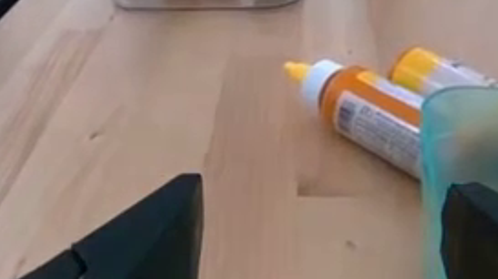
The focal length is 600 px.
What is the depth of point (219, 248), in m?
0.250
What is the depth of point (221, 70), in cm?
37.3
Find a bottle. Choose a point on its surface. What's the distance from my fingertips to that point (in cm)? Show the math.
Where the fingertips would meet: pixel (328, 199), depth: about 10.9 cm
Bottle: pixel (360, 103), depth: about 29.2 cm
Ahead = object depth - fingertip depth = 29.2 - 10.9 = 18.3 cm
Right of the fingertips: about 3.3 cm
Down from the fingertips: about -1.6 cm
Distance = sqrt(ahead^2 + right^2 + down^2) = sqrt(18.3^2 + 3.3^2 + (-1.6)^2) = 18.7 cm
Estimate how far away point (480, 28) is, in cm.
40.0
